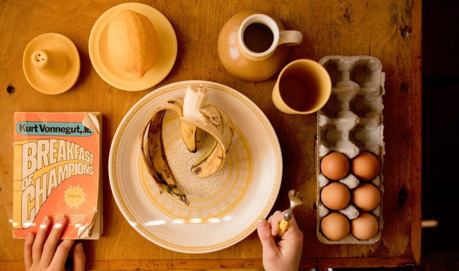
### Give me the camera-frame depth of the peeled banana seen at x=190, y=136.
~20.5 inches

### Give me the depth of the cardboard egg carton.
~22.2 inches

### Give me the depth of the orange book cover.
~22.5 inches

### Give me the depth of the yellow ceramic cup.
~21.6 inches

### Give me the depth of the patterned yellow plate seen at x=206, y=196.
~22.5 inches

